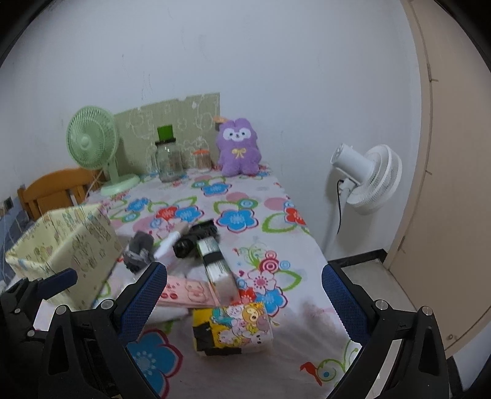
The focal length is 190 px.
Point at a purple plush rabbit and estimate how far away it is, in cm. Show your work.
Pixel: (236, 139)
Opposite edges: (218, 149), (257, 145)
Apparent size = sqrt((257 - 218)^2 + (149 - 145)^2) = 39 px
Real size: about 12.5 cm
Distance = focal length * real size / apparent size = 190 * 12.5 / 39 = 60.9 cm
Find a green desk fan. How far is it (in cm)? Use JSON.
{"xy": [92, 139], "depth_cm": 40.5}
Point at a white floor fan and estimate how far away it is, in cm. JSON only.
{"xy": [374, 173], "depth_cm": 53.6}
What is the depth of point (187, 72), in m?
0.533
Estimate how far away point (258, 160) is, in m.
0.594
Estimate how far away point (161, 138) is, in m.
0.528
